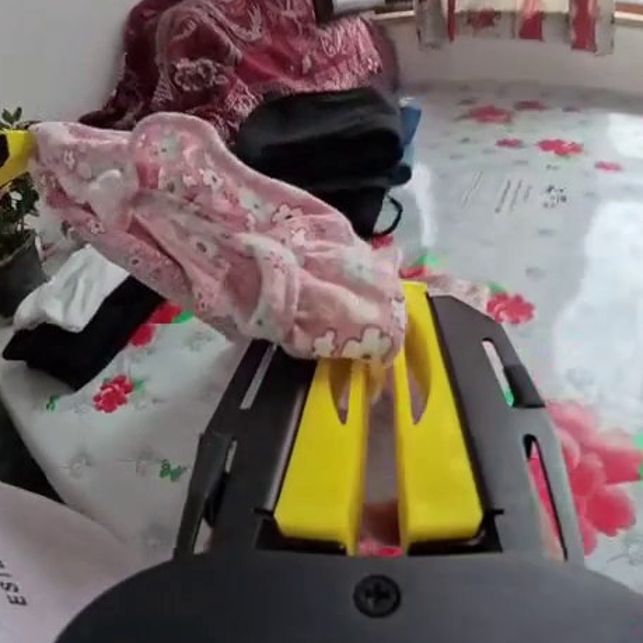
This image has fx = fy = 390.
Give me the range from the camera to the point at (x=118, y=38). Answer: Depth: 117.1 cm.
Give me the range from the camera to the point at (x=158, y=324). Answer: Depth: 74.6 cm.
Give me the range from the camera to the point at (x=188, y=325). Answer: Depth: 72.3 cm.
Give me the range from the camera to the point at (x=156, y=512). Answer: Depth: 45.6 cm.
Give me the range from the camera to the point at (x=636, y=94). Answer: Depth: 110.1 cm.
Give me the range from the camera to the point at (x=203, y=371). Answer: Depth: 63.4 cm.
